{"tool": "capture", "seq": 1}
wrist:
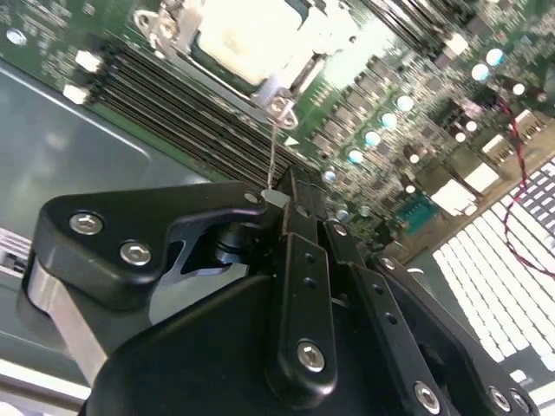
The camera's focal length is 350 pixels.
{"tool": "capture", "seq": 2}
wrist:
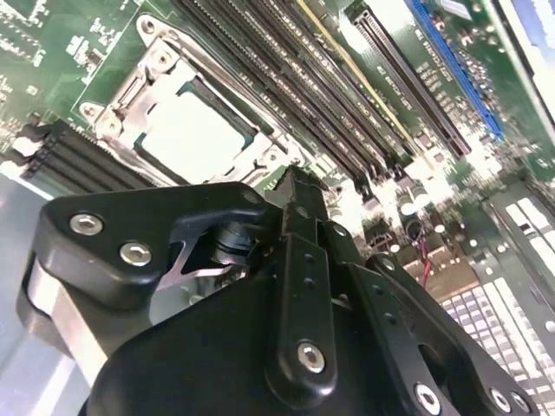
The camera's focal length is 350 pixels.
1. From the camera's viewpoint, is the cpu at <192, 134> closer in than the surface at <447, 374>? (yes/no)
No
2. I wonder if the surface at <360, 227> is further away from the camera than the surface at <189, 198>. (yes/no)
Yes
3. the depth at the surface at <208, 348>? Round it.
6 cm
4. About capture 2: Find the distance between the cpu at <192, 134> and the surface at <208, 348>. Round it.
13 cm
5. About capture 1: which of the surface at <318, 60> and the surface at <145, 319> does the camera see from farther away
The surface at <318, 60>
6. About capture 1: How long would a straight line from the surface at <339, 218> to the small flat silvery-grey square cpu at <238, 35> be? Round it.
13 cm
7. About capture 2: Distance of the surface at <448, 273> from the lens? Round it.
21 cm
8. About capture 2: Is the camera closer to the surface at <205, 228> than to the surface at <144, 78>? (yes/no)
Yes
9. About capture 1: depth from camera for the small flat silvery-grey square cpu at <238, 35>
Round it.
17 cm
